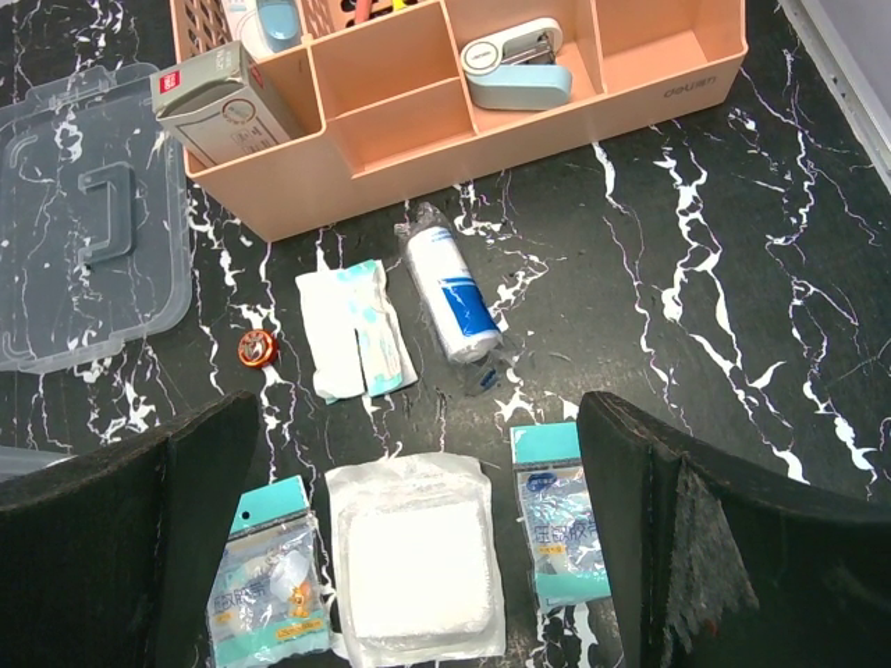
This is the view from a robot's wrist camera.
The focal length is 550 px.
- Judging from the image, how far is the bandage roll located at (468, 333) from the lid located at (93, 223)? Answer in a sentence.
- The direct distance between the bandage roll located at (468, 333) and the lid located at (93, 223) works out to 317 mm.
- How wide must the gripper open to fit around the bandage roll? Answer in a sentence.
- The estimated width of the bandage roll is 32 mm.
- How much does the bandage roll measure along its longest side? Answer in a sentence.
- The overall length of the bandage roll works out to 85 mm.
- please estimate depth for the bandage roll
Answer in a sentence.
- In camera coordinates, the bandage roll has a depth of 310 mm.
